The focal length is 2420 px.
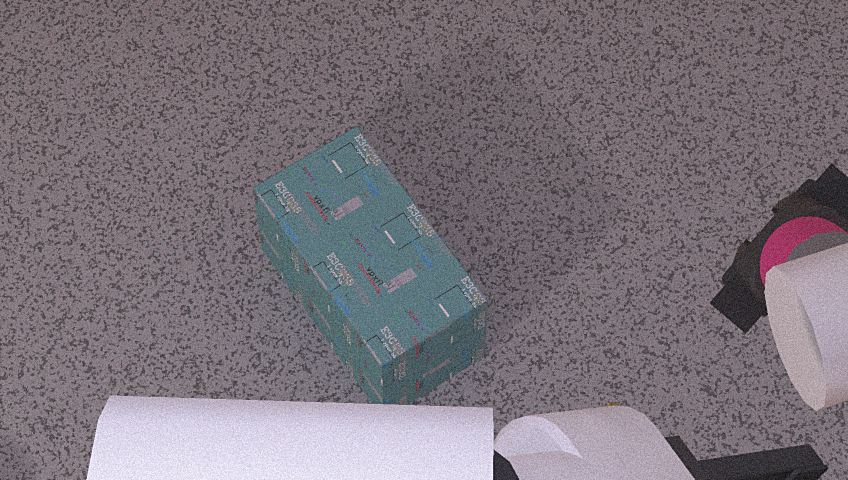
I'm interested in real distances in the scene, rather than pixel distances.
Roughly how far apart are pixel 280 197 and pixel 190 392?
126 millimetres

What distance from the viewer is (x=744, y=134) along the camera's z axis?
141.9cm

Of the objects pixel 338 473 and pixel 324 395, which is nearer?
pixel 338 473

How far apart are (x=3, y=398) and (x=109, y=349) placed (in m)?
0.065

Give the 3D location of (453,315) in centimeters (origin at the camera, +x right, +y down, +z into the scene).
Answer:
(1.6, 4.0, 128.2)

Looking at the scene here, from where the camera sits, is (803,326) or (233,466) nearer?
(233,466)

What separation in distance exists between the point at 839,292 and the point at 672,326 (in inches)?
15.19

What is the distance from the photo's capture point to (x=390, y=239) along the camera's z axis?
1.301 m

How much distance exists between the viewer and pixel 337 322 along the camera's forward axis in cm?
131.0

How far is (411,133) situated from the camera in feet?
4.655

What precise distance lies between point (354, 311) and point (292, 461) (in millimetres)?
575

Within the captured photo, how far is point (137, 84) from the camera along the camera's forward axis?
143.3cm

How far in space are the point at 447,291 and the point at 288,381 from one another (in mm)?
121

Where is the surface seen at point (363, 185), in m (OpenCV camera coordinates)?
(-0.033, -0.030, 1.314)

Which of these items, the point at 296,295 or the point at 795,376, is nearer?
the point at 795,376

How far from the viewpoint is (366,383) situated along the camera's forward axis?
133.0 centimetres

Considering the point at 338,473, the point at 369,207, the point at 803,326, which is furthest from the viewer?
the point at 369,207

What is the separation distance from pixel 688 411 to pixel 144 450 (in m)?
0.675

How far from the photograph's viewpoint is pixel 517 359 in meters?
1.358

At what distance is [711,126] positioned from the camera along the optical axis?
4.662 ft

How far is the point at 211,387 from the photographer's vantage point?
135.1 cm

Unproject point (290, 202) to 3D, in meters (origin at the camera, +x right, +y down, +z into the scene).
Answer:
(-0.072, -0.020, 1.310)

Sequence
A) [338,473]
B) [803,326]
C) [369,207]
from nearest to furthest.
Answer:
[338,473], [803,326], [369,207]
